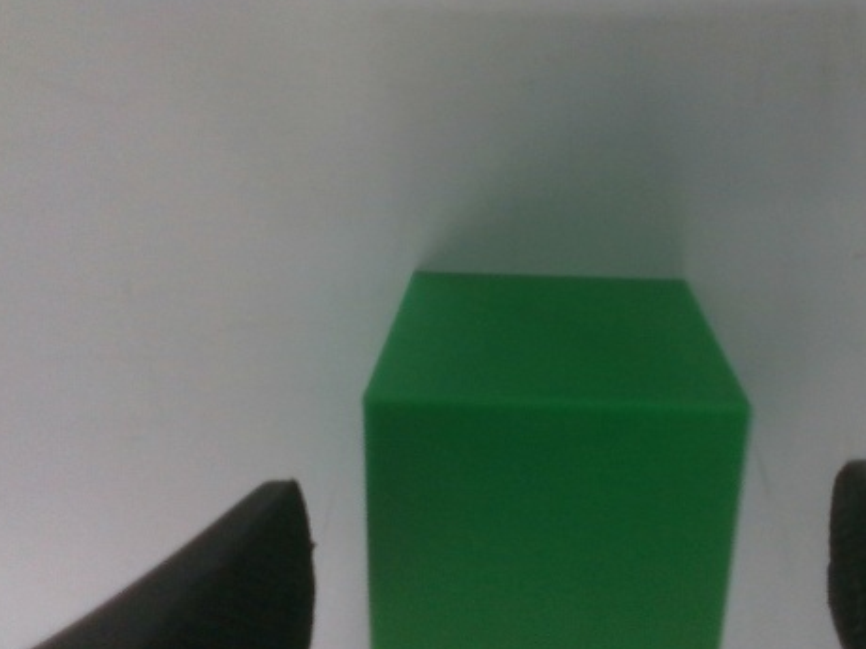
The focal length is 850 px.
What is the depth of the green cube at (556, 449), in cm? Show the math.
Actual size ≈ 5.3 cm
Endpoints: (366, 449), (744, 449)
Size in pixels = 744 - 366 = 378 px
Depth = focal length * actual size / size in pixels = 850 * 5.3 / 378 = 11.9 cm
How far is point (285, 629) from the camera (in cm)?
10.8
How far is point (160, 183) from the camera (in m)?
0.146
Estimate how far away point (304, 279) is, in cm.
15.3
